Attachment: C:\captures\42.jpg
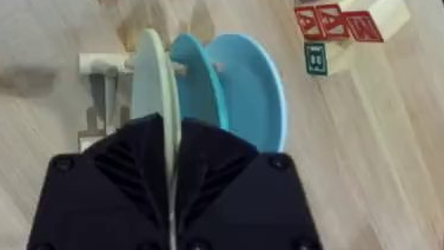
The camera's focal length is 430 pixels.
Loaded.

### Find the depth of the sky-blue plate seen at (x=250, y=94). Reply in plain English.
Close to 29.4 cm.

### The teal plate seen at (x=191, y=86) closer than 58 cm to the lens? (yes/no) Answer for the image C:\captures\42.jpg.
Yes

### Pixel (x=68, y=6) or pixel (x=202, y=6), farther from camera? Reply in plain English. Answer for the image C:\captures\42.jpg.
Pixel (x=202, y=6) is deeper.

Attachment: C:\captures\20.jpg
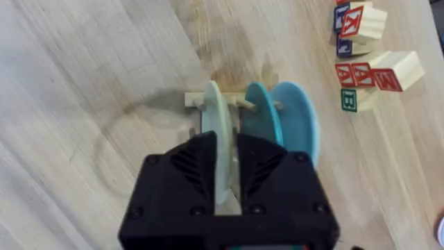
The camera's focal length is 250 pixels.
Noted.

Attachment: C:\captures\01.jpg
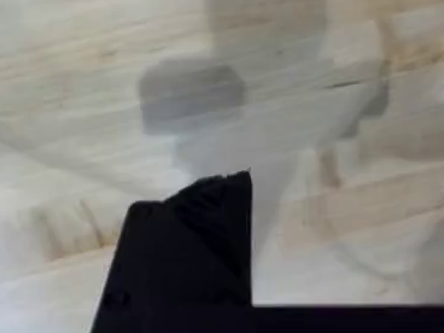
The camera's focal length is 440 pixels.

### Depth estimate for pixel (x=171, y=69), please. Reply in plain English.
31.5 cm.

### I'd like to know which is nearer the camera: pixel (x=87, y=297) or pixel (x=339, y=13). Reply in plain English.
Pixel (x=339, y=13) is the nearer one.

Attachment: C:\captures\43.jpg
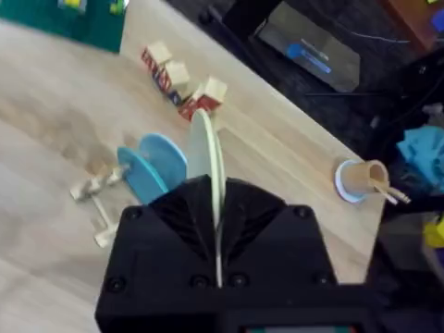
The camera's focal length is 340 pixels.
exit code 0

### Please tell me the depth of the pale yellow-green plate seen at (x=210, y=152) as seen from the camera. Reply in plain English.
19.0 cm from the camera.

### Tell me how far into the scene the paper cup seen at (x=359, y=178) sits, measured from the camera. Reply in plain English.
It's 60.9 cm away.

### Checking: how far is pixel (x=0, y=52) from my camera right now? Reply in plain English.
Pixel (x=0, y=52) sits about 42.8 cm away.

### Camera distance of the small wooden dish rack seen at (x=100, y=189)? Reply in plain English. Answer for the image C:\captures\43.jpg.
Around 43.7 cm.

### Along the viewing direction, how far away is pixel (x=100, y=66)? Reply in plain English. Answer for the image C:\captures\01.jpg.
Pixel (x=100, y=66) sits about 30.8 cm away.

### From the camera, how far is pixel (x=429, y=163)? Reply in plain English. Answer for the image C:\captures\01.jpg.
Somewhere near 37.3 cm.

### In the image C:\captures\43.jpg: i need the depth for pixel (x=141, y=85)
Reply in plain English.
50.9 cm.

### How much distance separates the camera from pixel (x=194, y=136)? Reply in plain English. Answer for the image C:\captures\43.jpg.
Estimated at 21.8 cm.

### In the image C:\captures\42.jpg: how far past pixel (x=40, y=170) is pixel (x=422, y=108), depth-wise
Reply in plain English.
Pixel (x=422, y=108) is farther by 16.5 cm.

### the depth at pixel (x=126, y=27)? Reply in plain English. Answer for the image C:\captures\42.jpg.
That's 33.4 cm.

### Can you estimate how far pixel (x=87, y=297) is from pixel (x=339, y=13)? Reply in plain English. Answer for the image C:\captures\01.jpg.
Straight line: 29.9 cm.

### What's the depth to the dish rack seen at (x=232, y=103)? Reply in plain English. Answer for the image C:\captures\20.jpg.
I'd say 29.3 cm.

